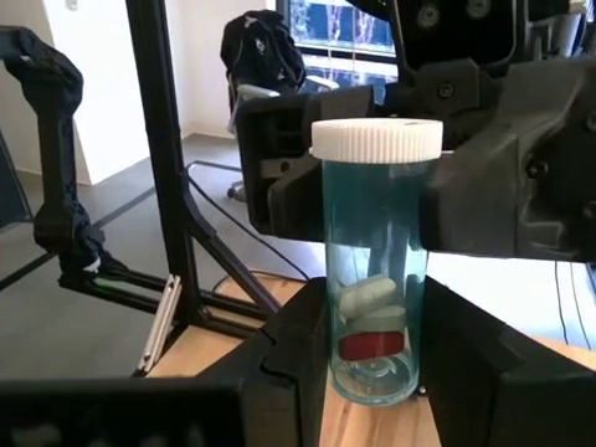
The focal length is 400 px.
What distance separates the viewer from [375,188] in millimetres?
80

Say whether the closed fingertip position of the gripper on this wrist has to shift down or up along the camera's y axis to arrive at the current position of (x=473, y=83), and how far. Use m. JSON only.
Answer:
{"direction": "up", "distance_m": 0.069}

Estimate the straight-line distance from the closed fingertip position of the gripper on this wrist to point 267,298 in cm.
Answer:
55.5

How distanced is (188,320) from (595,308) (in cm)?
216.1

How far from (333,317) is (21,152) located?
11.397 ft

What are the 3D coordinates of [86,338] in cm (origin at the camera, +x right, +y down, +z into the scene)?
(-91.3, 49.8, 182.1)

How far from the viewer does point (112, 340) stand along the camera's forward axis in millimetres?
1808

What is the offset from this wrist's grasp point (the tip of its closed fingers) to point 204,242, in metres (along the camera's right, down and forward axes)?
(-0.162, 0.011, 0.521)

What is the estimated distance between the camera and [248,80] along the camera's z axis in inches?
106.40

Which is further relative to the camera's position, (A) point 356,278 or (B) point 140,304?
(B) point 140,304

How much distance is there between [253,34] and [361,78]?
2.901 feet

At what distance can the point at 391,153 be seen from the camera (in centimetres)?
7.6

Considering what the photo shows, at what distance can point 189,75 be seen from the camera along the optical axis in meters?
3.659

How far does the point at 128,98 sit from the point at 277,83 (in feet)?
3.935

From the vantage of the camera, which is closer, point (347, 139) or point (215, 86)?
point (347, 139)

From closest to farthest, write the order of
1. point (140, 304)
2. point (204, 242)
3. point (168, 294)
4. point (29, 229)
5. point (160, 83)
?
point (160, 83)
point (204, 242)
point (168, 294)
point (140, 304)
point (29, 229)

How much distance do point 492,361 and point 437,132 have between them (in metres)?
0.046

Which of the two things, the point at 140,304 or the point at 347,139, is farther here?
the point at 140,304

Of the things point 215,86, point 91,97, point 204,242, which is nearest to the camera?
point 204,242

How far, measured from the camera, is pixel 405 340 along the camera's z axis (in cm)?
8.9

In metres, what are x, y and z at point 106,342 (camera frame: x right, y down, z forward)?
(-0.820, 0.511, 1.801)

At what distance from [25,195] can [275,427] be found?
3.189m

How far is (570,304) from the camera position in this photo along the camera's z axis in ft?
6.468

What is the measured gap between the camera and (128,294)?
2.573 ft

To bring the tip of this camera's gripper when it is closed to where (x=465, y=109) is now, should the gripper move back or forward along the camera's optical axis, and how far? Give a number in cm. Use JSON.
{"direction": "forward", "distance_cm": 3.4}

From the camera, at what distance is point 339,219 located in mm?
85

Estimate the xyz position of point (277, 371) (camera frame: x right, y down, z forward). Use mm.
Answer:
(-3, 22, 60)
